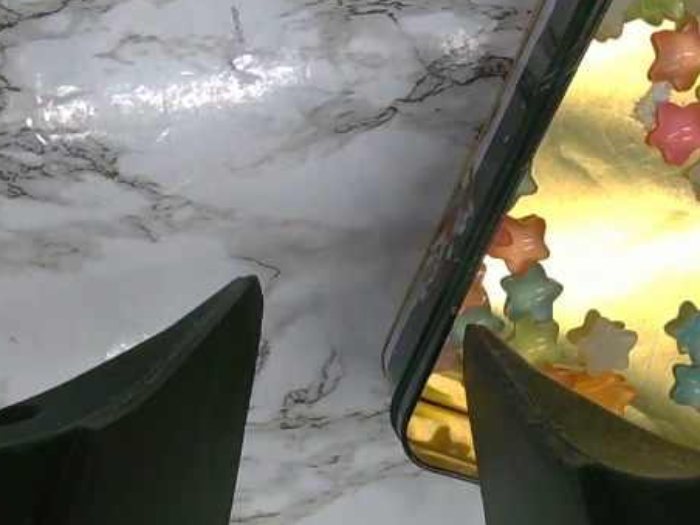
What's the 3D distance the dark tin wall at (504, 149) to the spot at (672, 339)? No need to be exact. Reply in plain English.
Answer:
108 mm
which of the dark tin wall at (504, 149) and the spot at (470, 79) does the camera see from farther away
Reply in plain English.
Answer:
I think the spot at (470, 79).
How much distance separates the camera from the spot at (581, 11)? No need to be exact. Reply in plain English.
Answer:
148 mm.
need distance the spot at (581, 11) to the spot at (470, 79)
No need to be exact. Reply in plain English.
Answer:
About 51 mm.
